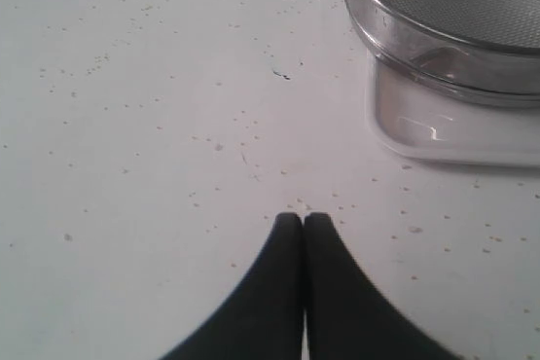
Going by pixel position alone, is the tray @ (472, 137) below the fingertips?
no
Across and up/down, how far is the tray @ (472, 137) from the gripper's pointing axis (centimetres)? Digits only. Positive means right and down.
(9.9, 3.3)
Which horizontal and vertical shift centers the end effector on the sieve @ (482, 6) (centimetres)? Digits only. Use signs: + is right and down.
(12.4, -3.0)
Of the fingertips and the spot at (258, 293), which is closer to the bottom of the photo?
the spot at (258, 293)
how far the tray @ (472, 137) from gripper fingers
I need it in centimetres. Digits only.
18.4
